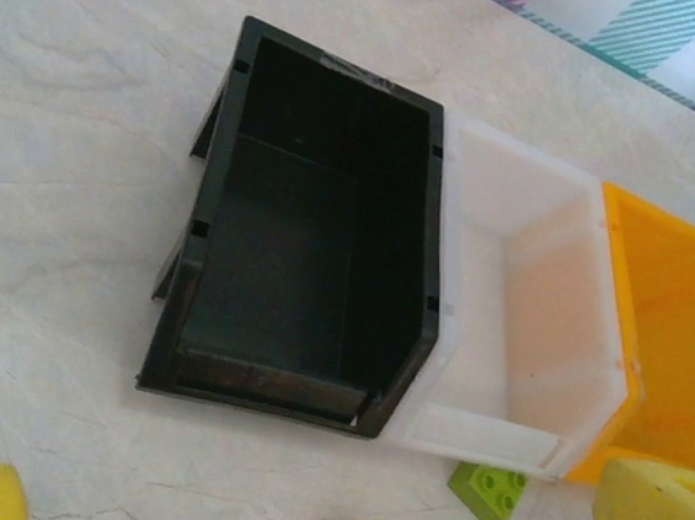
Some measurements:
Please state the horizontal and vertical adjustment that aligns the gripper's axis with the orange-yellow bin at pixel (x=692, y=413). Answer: Right by 25.8 cm, then down by 17.4 cm.
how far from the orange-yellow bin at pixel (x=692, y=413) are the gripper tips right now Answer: About 38.6 cm.
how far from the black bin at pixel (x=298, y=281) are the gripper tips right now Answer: About 23.8 cm.
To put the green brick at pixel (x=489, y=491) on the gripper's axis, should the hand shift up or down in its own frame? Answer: Down.
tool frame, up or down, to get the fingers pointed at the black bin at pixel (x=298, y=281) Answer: Down.
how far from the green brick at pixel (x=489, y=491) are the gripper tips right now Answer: About 25.3 cm.
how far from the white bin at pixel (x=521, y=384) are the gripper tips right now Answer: About 29.9 cm.
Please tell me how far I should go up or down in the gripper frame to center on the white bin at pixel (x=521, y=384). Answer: Down by 14.5 cm.
